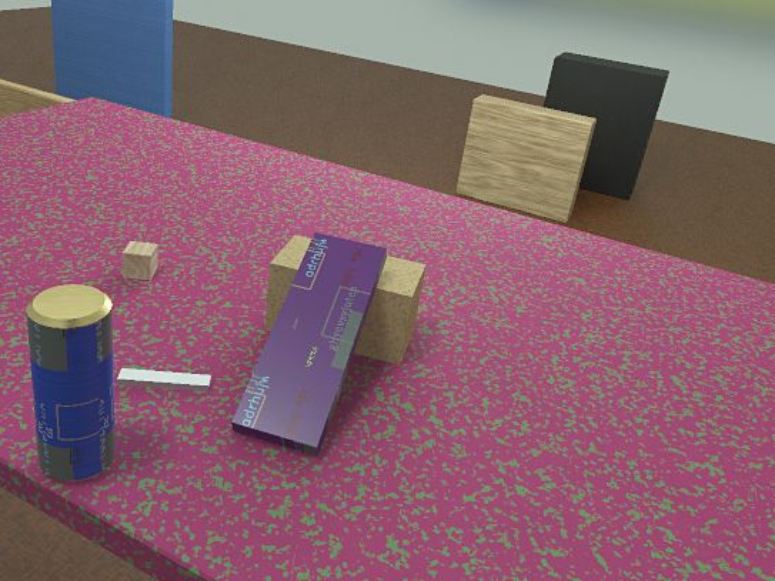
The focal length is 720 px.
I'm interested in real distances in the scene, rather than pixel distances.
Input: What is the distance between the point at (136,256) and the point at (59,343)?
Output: approx. 0.316 m
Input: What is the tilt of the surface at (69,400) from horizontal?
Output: approx. 90°
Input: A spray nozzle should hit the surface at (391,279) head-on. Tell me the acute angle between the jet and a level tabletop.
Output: approx. 90°
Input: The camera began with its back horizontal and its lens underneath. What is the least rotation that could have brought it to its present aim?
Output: approx. 62°
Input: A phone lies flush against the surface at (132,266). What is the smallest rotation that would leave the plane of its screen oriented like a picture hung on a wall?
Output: approx. 0°
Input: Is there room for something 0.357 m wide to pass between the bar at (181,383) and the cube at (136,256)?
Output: nope
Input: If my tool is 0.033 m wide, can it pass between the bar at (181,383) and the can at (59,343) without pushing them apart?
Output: yep
